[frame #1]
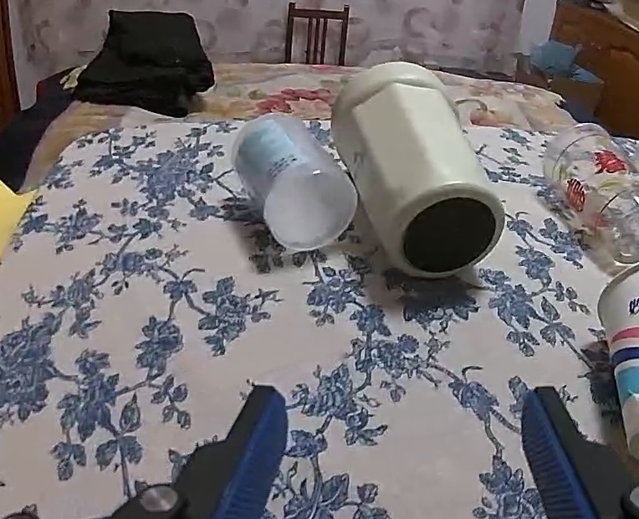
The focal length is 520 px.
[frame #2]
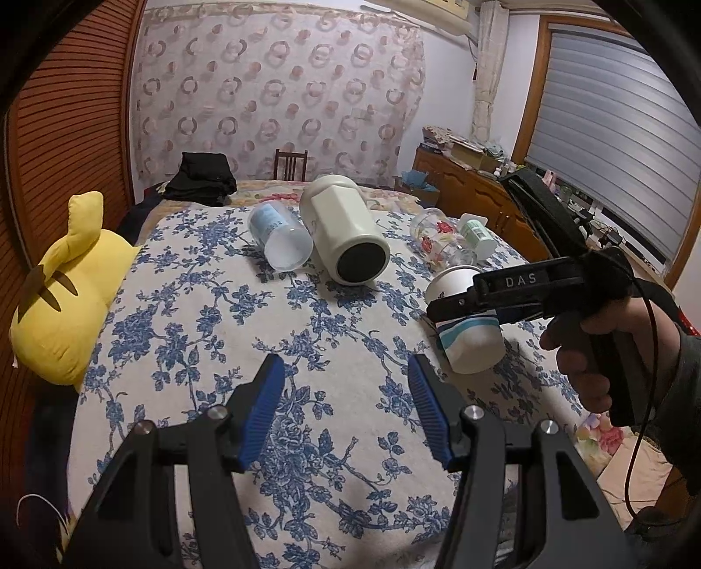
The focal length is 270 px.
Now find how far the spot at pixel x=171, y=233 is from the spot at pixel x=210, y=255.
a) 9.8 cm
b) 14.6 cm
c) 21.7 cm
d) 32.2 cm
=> a)
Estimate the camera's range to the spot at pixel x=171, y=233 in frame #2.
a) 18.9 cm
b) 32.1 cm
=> b)
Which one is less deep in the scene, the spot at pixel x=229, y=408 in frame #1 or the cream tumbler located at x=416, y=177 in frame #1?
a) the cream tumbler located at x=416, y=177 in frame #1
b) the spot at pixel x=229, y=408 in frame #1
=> b)
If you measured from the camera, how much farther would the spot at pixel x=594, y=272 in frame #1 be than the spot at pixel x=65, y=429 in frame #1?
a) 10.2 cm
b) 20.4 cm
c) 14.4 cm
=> a)
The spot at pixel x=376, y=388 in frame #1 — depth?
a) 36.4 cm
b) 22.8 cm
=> b)
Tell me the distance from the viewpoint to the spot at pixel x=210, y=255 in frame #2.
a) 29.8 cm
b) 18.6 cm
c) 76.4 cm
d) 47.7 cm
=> a)
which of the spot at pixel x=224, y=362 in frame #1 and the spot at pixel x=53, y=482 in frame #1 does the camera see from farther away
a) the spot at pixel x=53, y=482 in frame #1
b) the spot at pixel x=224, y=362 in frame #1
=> b)
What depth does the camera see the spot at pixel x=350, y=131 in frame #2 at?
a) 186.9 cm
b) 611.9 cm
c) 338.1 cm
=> a)
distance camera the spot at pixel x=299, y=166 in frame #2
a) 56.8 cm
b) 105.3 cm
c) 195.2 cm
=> c)
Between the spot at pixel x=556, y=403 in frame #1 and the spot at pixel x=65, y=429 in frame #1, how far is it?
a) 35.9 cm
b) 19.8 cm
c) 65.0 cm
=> b)
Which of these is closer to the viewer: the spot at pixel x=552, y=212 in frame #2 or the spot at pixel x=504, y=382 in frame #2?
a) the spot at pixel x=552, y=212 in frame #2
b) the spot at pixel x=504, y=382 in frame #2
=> a)
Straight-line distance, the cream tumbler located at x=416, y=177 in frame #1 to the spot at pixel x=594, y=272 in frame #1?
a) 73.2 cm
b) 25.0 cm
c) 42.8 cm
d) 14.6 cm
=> d)
